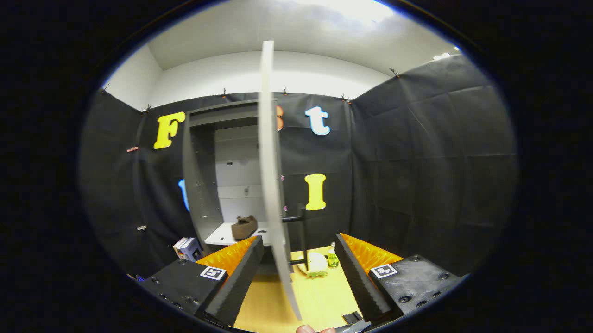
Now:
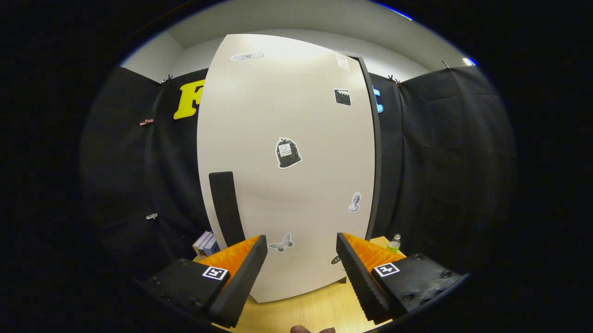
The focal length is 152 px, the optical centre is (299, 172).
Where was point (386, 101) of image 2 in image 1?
[335, 121]
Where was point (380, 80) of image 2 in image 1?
[331, 101]
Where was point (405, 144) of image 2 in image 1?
[354, 160]
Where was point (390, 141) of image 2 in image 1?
[337, 158]
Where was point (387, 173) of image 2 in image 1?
[336, 188]
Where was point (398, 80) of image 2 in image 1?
[350, 98]
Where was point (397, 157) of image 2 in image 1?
[346, 172]
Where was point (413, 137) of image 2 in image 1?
[360, 152]
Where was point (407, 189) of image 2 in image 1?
[359, 201]
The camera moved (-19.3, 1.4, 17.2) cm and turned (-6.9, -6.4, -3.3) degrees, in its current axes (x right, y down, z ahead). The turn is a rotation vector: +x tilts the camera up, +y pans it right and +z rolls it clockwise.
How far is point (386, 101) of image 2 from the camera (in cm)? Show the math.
In image 1: (335, 121)
Lens distortion: too large to triangulate
Estimated depth ≈ 82.2 cm
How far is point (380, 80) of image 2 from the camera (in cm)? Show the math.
In image 1: (331, 101)
Lens distortion: too large to triangulate
Estimated depth ≈ 79.7 cm
